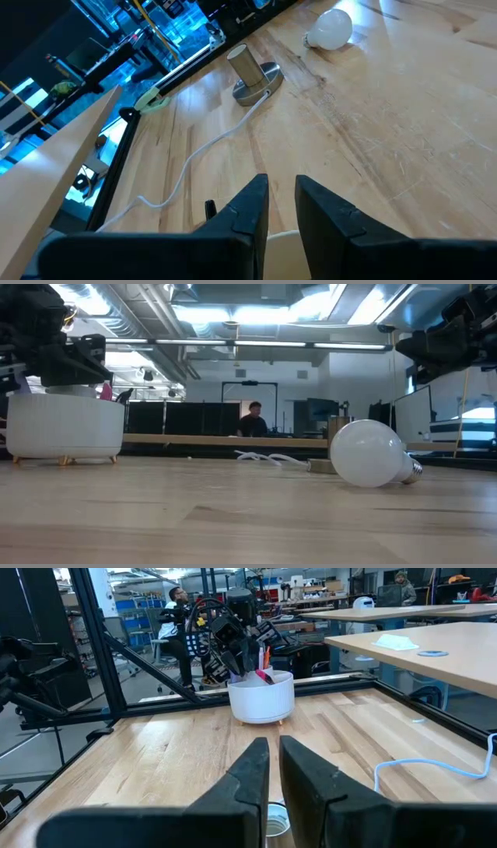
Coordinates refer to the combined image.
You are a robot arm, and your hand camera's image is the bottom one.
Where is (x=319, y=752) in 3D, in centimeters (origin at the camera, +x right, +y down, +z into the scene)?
(12.2, 7.7, 46.9)

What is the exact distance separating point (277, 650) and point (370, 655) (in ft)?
4.98

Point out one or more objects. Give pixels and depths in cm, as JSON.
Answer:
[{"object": "white round container", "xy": [261, 699], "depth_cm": 56.3}]

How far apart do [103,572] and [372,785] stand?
15.017 ft

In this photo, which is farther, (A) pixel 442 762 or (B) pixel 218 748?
(B) pixel 218 748

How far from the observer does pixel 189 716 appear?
2.347 feet

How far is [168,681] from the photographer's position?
29.64 inches

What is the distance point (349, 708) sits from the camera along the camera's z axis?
636 millimetres

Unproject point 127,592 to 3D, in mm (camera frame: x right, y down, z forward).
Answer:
(-1811, -1725, 4062)

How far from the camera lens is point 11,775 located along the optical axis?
7.562 feet

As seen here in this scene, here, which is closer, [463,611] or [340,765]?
[340,765]

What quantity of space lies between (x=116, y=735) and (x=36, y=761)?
2.48 metres

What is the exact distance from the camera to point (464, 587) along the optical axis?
10.598 feet

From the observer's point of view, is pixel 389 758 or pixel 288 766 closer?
pixel 288 766

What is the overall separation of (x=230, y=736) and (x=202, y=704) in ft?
0.75

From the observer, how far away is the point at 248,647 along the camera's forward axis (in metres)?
0.57

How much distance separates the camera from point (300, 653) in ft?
8.37

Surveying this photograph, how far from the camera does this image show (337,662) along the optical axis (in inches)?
103.79
